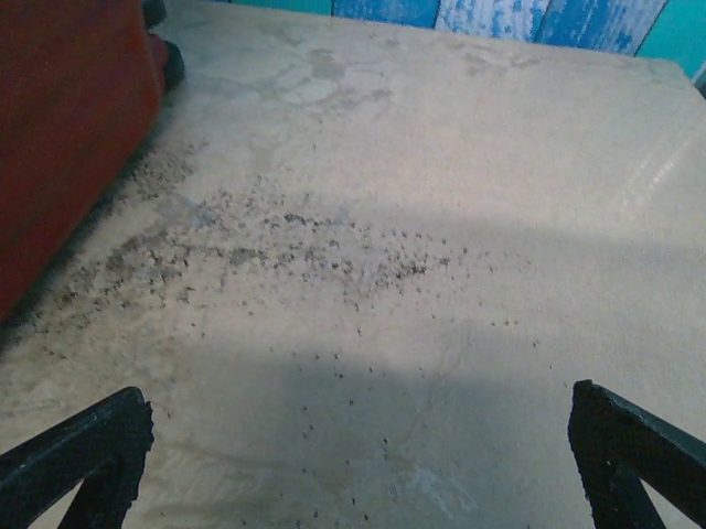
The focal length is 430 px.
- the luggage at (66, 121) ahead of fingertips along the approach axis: 11.0 cm
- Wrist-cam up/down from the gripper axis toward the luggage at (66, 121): up
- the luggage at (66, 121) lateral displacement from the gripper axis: 12.0 cm to the left
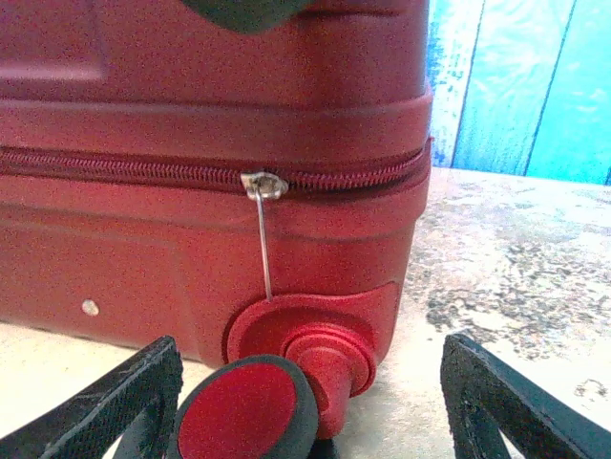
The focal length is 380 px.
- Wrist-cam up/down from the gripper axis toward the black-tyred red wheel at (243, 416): down
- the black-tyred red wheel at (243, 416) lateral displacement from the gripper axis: 1.9 cm to the left
